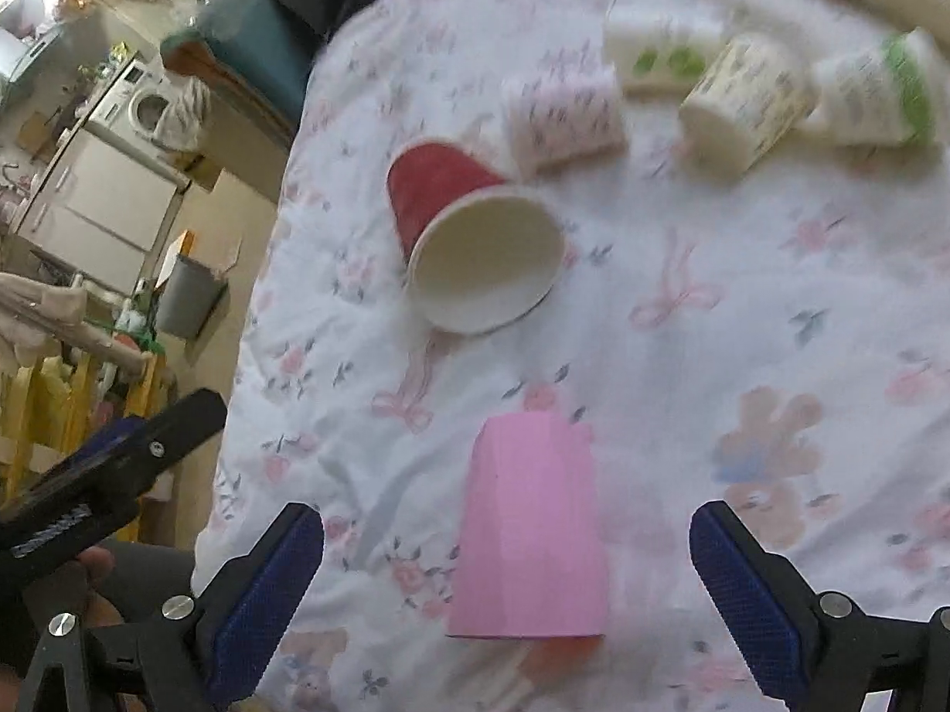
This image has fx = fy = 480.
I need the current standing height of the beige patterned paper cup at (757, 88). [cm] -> 7 cm
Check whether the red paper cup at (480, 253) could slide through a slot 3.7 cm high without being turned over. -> no
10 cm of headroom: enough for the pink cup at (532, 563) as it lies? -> yes
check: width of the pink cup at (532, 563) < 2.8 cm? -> no
